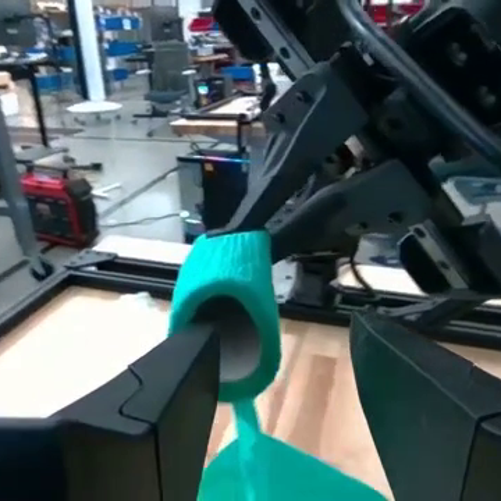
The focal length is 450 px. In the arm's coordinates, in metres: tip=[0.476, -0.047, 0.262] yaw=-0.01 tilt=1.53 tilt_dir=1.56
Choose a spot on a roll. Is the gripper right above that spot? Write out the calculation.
Roll: pixel (227, 308)
Going straight down, the gripper lands: below the picture
Error right in the picture ≈ -0.015 m
Error up in the picture ≈ 0.015 m
Picture right, in the arm's axes = (cos(yaw), sin(yaw)) = (cos(-0.01), sin(-0.01)) = (1.000, -0.010)
Picture up, in the arm's axes = (-sin(yaw), cos(yaw)) = (0.010, 1.000)
Move = error right * picture right + error up * picture up = -0.015 * (1.000, -0.010) + 0.015 * (0.010, 1.000) = (-0.015, 0.015) m
New position = tip + move = (0.476, -0.047) + (-0.015, 0.015) = (0.461, -0.032) m
Distance to move = sqrt((-0.015)^2 + 0.015^2) = 0.021 m
Lined up (within 0.02 m)? 0.021 >= 0.02, so no
